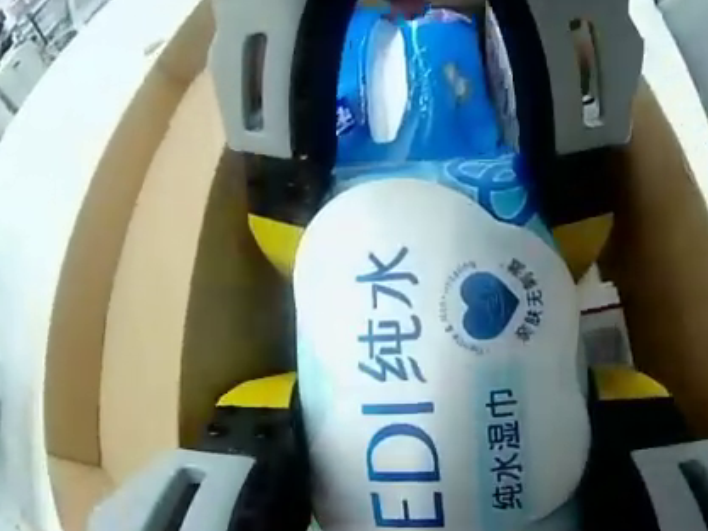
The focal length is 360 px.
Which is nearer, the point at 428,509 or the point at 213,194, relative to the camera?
the point at 428,509

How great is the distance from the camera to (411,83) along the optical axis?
0.14m

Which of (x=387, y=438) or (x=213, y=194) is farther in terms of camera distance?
(x=213, y=194)

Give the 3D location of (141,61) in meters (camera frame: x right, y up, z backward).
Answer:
(-0.286, 0.234, -0.343)

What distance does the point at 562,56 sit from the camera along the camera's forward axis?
2.26 inches

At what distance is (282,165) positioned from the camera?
0.319 feet

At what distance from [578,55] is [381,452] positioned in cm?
10.3

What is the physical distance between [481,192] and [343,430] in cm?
7.4

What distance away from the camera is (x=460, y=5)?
17.6cm

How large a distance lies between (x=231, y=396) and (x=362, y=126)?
113 mm

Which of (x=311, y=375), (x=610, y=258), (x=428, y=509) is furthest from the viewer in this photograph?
(x=610, y=258)

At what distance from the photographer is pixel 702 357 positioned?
7.1 centimetres

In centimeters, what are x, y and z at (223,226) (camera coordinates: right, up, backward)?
(-4.3, 1.1, -11.2)

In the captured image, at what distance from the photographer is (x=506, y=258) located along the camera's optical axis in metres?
0.09

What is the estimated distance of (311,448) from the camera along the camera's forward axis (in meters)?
0.09

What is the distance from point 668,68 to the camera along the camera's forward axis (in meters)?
0.18

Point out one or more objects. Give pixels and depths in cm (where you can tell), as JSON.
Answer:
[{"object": "wet wipes pack", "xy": [437, 385], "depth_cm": 8.0}, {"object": "open cardboard box", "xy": [146, 280]}]

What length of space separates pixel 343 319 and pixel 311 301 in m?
0.01
